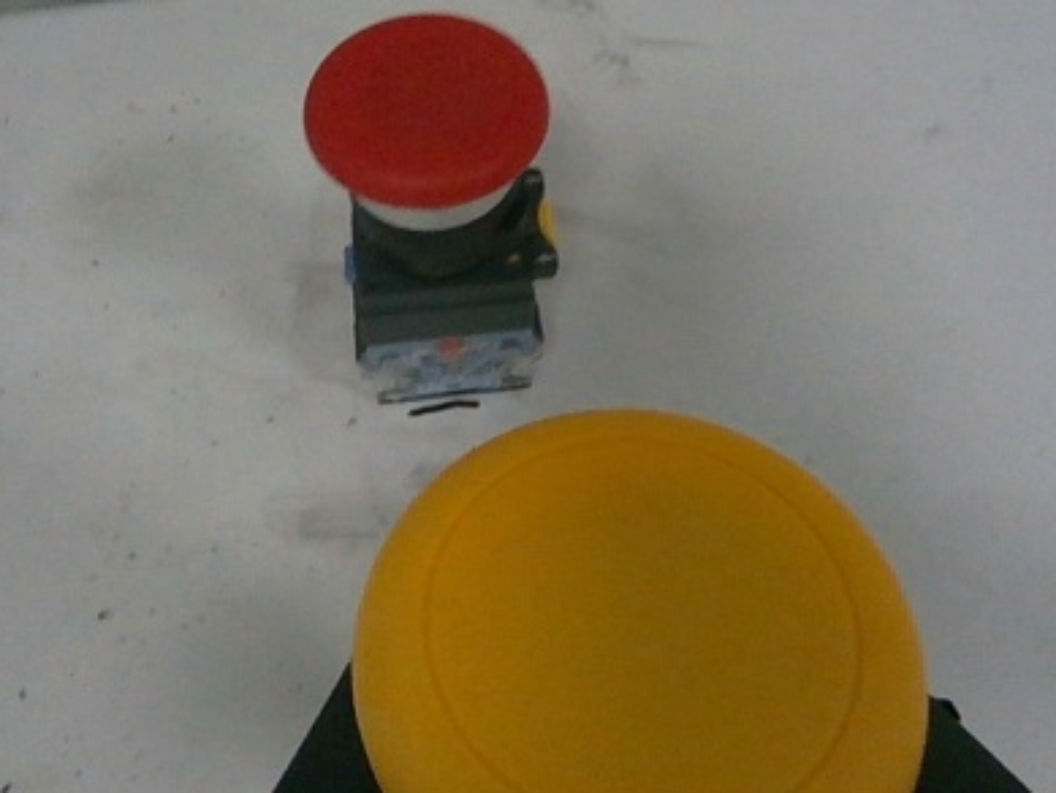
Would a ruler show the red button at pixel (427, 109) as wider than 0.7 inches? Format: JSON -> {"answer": true}
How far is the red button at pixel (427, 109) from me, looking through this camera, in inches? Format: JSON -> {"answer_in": 6.6}
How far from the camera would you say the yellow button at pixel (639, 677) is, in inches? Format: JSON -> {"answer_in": 2.6}
